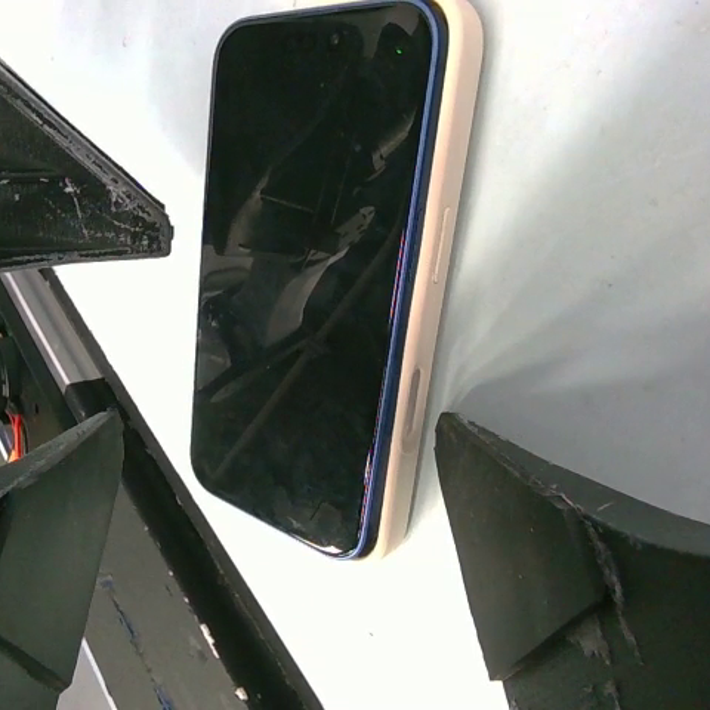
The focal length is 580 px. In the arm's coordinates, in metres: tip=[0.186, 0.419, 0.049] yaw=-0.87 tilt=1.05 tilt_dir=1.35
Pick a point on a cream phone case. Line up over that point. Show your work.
Cream phone case: at (459, 148)
Where the gripper would land: (321, 414)
Error right in the image: about 0.034 m
Error up in the image: about 0.067 m
Image right, in the arm's axes = (cos(yaw), sin(yaw)) = (cos(-0.87), sin(-0.87)) = (0.645, -0.764)
Image up, in the arm's axes = (-sin(yaw), cos(yaw)) = (0.764, 0.645)
Move = error right * image right + error up * image up = 0.034 * (0.645, -0.764) + 0.067 * (0.764, 0.645) = (0.073, 0.017) m
New position = tip + move = (0.186, 0.419) + (0.073, 0.017) = (0.259, 0.436) m
Distance to move = sqrt(0.073^2 + 0.017^2) = 0.075 m
Lined up already (within 0.02 m)? 0.075 >= 0.02, so no
